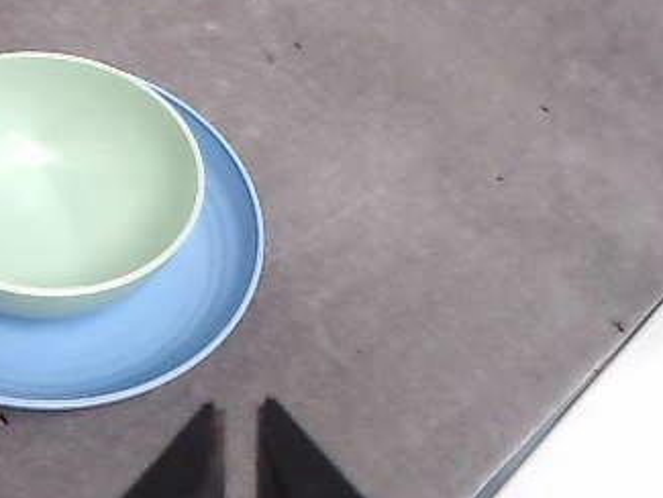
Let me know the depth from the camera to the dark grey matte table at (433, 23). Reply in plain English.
Its depth is about 62.4 cm.
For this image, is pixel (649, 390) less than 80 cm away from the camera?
Yes
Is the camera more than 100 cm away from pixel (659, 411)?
No
